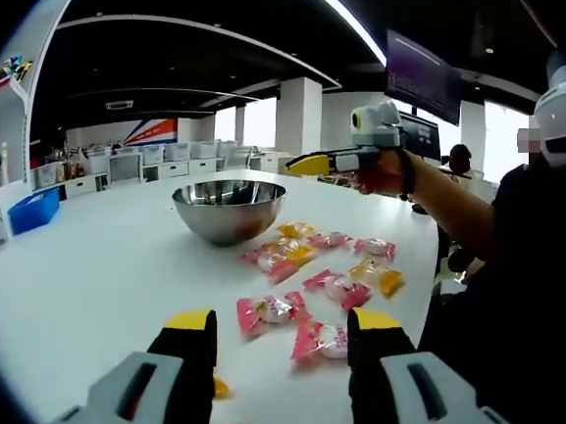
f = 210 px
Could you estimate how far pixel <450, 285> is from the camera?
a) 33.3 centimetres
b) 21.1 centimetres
a
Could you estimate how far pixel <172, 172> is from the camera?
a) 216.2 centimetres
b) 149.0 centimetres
a
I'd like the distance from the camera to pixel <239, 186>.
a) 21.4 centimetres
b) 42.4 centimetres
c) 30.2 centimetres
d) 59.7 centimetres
b
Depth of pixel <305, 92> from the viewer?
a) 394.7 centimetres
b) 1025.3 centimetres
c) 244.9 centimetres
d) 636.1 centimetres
a
